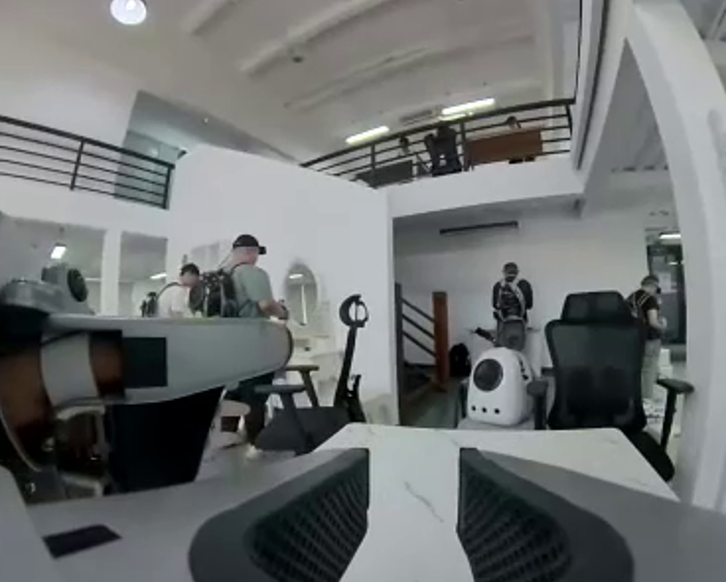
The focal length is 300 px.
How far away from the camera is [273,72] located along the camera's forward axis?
542.4 cm

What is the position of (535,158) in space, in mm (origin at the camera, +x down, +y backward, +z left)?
(-1809, -3356, -2229)

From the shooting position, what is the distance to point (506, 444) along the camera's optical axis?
0.556m

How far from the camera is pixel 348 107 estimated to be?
659.8 cm

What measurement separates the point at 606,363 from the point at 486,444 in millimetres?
1038

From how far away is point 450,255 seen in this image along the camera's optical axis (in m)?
4.634

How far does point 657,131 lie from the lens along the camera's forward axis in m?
1.701

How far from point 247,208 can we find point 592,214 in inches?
182.02

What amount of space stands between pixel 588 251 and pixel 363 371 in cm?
369.0

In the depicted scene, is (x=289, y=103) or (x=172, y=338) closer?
(x=172, y=338)

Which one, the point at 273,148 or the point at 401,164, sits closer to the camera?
the point at 401,164

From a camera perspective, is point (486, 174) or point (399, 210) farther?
point (399, 210)

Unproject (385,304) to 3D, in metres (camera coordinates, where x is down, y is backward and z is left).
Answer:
(0.108, -2.319, -0.175)

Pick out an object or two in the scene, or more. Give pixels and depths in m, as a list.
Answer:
- white rounded machine [492, 387]: 1.359 m

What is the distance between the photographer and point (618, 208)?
10.918 ft

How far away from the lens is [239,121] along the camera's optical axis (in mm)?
6165

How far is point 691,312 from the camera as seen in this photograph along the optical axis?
670mm

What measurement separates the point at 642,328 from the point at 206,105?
7.639 m
